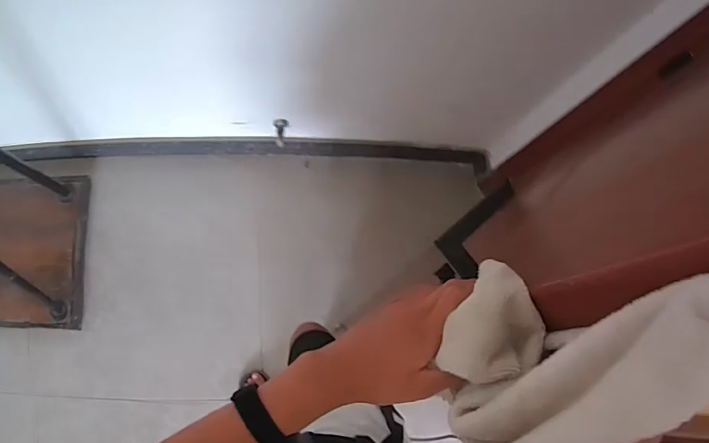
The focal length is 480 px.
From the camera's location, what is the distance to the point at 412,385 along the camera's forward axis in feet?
1.214

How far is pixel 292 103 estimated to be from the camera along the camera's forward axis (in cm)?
135.6

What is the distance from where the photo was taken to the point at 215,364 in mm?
1298

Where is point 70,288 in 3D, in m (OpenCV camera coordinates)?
(-0.876, 0.186, 1.260)

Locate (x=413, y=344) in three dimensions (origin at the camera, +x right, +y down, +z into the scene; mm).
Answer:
(47, 98, 370)

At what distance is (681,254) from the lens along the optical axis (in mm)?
214

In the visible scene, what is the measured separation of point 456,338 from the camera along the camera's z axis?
34.1cm

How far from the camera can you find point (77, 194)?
4.351 feet

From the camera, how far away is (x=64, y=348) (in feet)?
4.032

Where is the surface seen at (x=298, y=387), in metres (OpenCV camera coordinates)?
(-0.046, 0.133, 0.364)

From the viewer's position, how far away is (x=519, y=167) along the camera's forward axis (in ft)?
4.670

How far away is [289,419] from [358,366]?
2.82 inches

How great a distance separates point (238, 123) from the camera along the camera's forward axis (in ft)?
4.464
